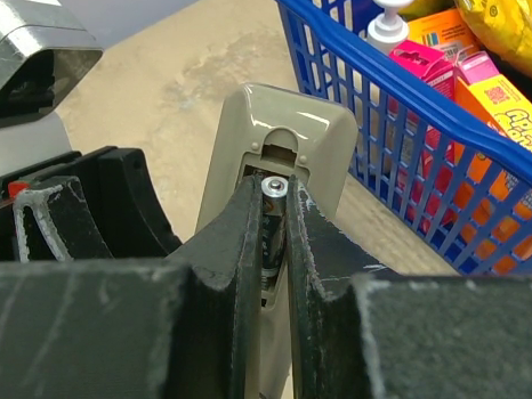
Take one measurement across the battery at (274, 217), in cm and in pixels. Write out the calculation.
Physical size ≈ 3.1 cm
Opposite edges: (274, 176), (274, 284)
Apparent size = 284 - 176 = 108 px
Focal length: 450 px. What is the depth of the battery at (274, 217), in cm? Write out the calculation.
Distance = focal length × physical size / apparent size = 450 × 3.1 / 108 = 12.9 cm
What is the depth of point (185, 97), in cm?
52.1
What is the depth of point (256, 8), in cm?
61.0
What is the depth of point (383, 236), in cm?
40.0
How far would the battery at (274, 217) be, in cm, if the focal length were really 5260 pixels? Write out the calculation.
Distance = focal length × physical size / apparent size = 5260 × 3.1 / 108 = 151.0 cm
